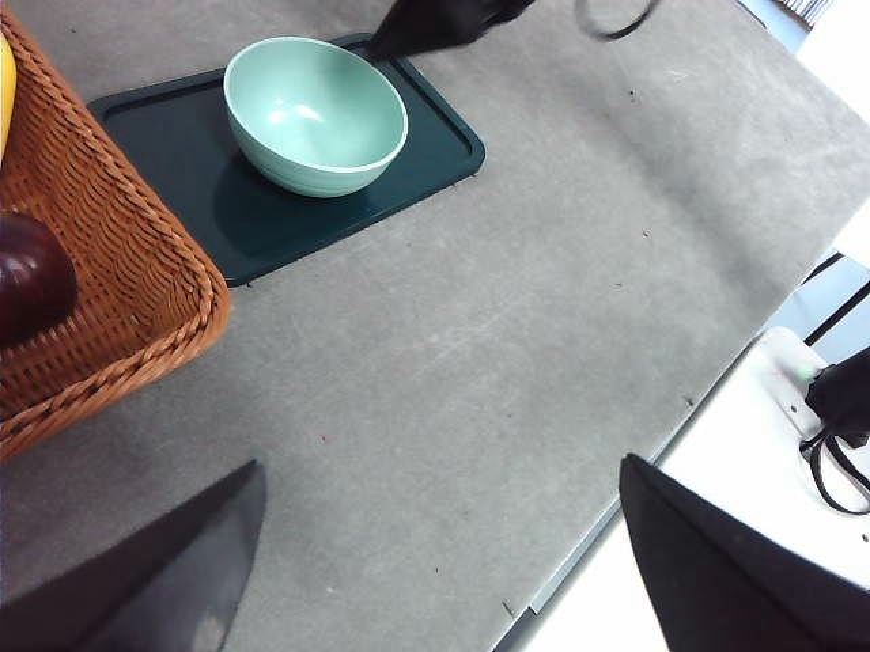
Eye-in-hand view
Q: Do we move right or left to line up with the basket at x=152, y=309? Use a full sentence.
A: From the hand's current position, the basket is to the left.
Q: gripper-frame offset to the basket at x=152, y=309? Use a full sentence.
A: In the end effector's own frame, reaching the basket at x=152, y=309 takes a move of 0.162 metres left, 0.039 metres down and 0.218 metres forward.
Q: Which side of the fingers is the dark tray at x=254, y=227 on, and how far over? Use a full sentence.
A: The lateral offset of the dark tray from the gripper fingertips is 0.128 metres left.
